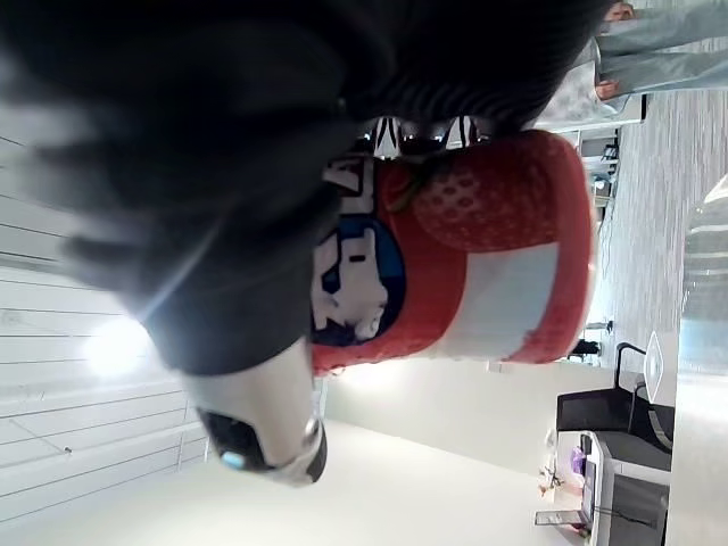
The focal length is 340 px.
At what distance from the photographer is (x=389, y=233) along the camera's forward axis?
0.08 m

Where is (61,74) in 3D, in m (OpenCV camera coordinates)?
(-0.036, -0.026, 0.042)

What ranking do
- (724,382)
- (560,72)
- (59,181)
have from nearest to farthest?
(59,181) → (560,72) → (724,382)

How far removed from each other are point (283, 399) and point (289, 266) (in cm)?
3.4

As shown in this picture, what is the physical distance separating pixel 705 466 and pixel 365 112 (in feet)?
1.67

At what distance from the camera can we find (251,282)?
0.06 meters

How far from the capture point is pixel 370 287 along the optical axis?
0.08 meters

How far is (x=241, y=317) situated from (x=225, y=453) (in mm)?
41

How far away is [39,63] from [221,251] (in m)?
0.03

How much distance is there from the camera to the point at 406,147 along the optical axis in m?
0.10

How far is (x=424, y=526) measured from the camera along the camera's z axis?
158.3 centimetres

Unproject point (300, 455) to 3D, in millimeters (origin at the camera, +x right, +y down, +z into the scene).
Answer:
(-14, 44, 90)

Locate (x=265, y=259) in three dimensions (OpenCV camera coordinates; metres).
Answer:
(-0.016, -0.005, 0.060)

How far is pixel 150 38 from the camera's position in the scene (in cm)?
4.0

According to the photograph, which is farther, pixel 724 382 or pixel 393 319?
pixel 724 382

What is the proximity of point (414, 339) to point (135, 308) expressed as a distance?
6.0cm

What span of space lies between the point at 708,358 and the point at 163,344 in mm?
513

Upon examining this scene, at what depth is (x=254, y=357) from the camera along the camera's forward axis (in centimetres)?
7.1

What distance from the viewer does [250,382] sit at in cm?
7.4

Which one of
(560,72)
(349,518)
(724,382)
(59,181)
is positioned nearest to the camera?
(59,181)

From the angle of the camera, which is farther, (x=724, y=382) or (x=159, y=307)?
(x=724, y=382)

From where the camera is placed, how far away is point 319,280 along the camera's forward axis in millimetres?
83
